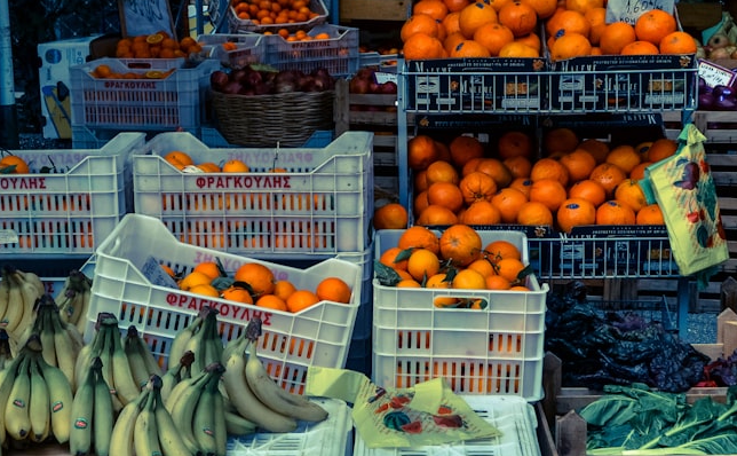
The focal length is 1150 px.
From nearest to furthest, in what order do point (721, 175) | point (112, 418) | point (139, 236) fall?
point (112, 418) < point (139, 236) < point (721, 175)

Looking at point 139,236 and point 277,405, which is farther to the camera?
point 139,236

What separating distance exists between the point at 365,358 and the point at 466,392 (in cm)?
75

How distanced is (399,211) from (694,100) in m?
1.32

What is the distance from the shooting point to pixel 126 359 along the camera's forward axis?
3699mm

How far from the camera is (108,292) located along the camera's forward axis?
13.0 ft

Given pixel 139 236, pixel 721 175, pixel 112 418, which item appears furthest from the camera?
pixel 721 175

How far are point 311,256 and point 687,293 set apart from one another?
5.89 ft

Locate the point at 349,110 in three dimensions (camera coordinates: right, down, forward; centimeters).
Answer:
(-10, -62, 611)

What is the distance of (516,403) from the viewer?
3858 mm

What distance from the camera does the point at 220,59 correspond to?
773 centimetres

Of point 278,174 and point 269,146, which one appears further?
point 269,146

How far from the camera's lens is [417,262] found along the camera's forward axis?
427 cm

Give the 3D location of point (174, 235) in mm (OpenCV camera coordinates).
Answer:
(-776, 30, 4571)

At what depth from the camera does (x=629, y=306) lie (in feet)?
20.5

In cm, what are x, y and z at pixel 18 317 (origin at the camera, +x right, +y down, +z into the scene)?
(-134, 35, 438)

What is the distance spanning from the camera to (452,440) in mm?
3541

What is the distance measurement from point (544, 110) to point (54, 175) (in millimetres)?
2042

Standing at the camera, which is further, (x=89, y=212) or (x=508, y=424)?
(x=89, y=212)

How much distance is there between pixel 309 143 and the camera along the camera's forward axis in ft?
21.3

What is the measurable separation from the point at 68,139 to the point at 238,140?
418 cm

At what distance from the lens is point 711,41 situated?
7.87 m

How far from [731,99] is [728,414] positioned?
3013mm
